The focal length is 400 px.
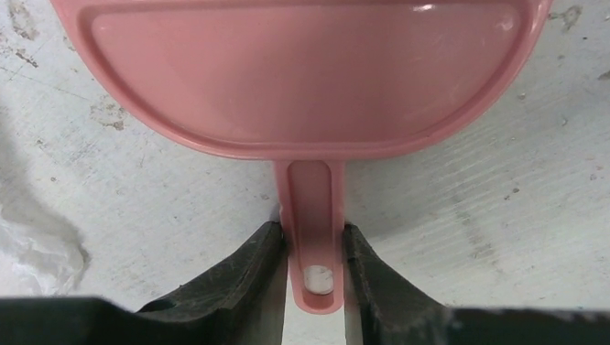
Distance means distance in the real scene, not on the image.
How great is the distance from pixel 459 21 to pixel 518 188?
0.066m

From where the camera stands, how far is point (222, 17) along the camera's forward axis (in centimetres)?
10.0

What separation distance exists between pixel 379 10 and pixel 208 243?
0.109 m

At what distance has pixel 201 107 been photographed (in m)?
0.113

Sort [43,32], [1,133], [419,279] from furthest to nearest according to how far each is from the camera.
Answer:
[419,279] → [1,133] → [43,32]

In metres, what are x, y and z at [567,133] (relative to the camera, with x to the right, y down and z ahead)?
(0.081, -0.012, 0.118)

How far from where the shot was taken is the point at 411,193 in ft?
0.449

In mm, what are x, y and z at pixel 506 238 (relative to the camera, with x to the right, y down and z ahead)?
(76, 25, 145)

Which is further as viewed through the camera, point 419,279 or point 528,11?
point 419,279

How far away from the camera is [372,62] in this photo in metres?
0.102

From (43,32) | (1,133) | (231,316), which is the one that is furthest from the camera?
(1,133)

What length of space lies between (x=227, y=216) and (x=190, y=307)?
0.266 ft

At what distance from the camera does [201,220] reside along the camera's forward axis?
15.3 centimetres

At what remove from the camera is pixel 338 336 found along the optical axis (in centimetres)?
19.0

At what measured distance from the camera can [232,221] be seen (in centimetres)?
15.2

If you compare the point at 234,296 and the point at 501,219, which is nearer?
the point at 234,296

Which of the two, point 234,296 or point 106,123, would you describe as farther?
point 106,123

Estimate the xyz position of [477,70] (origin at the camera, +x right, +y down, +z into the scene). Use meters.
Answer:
(0.045, -0.026, 0.100)

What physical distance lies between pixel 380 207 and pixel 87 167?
0.105 m

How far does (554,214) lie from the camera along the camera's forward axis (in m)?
0.136

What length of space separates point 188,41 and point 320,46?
0.034 meters

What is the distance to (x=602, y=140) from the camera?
118mm

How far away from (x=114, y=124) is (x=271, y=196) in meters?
0.056
